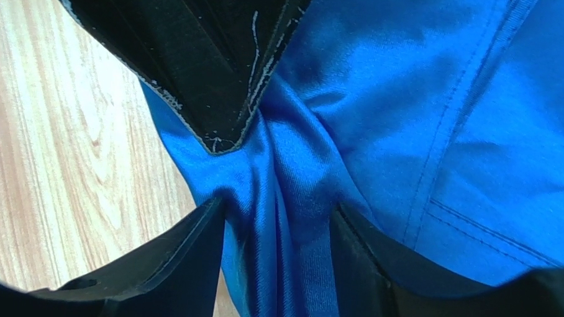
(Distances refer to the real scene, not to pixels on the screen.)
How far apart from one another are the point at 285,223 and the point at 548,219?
103 mm

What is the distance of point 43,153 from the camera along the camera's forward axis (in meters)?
0.160

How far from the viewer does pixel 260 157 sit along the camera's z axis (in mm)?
151

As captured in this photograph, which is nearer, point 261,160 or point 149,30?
point 149,30

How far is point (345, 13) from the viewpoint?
0.153 meters

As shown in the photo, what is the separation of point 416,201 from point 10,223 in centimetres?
16.4

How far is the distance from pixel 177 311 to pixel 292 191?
0.076 meters

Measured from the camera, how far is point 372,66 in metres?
0.152

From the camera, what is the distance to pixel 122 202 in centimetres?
16.2

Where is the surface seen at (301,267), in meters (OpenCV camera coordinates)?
(0.008, 0.043, 0.155)

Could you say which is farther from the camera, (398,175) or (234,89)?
(398,175)

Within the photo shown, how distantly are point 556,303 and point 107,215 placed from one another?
0.525 ft

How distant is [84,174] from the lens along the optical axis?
16.1cm

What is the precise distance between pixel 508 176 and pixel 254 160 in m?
0.099

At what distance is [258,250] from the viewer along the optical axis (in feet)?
0.490

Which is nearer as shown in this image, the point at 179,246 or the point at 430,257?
the point at 179,246

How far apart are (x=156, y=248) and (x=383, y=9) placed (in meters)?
0.119

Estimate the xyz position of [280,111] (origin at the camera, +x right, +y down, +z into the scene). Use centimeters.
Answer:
(-0.1, -1.8, 15.1)

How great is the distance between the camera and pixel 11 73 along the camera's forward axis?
0.159 meters

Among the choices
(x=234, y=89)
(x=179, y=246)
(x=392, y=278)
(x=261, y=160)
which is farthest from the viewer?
(x=261, y=160)

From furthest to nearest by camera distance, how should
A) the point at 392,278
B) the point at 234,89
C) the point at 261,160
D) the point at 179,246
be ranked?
the point at 261,160, the point at 234,89, the point at 179,246, the point at 392,278

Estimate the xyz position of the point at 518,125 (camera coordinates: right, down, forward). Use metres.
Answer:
(0.092, -0.013, 0.156)

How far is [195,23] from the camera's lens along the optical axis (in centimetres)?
10.2
